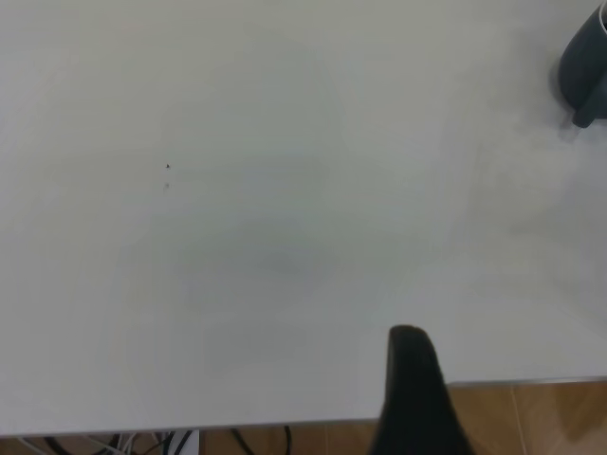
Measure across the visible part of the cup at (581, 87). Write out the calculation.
Physical size ≈ 9.2 cm
Edge pixels: (581, 27), (581, 127)
Size in pixels = 127 - 27 = 100 px
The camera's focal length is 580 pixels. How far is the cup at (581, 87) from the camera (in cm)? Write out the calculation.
Depth = focal length * physical size / size in pixels = 580 * 9.2 / 100 = 53.4 cm
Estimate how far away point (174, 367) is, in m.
0.460
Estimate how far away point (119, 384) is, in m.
0.454
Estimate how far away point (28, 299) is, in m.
0.477
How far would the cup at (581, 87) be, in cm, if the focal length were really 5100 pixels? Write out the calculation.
Depth = focal length * physical size / size in pixels = 5100 * 9.2 / 100 = 469.2 cm
